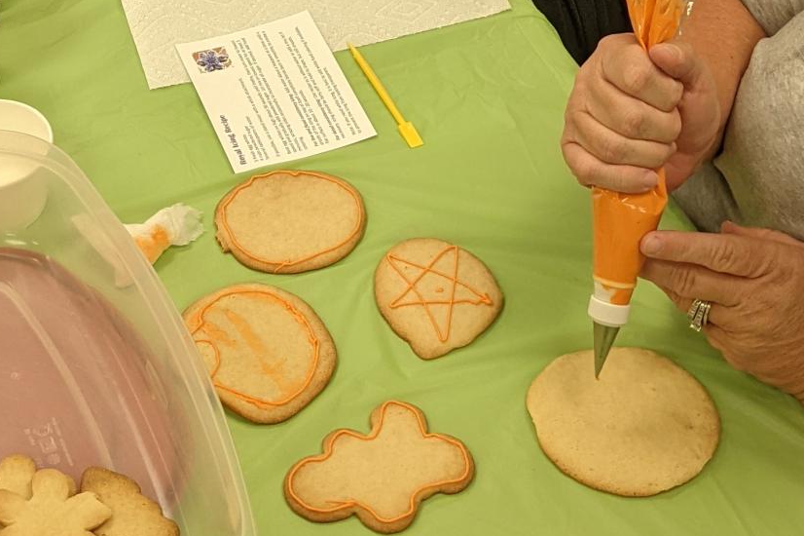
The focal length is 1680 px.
In the real world, the longest dimension of the cookie with orange icing outline at (x=379, y=471) is about 10.2 centimeters.
A grasp on the printed recipe card requires a jaw opening of about 11.3 centimeters.
In the comparison between the printed recipe card and the piping bag at (x=655, y=17), the closer to the camera is the piping bag.
The camera is separated from the cookie with orange icing outline at (x=379, y=471) by 91.9 centimeters.
Edge to edge, the undecorated round cookie at (x=623, y=420) spans 11.1 centimeters.
The camera is separated from the undecorated round cookie at (x=623, y=420) by 95.1 centimeters.
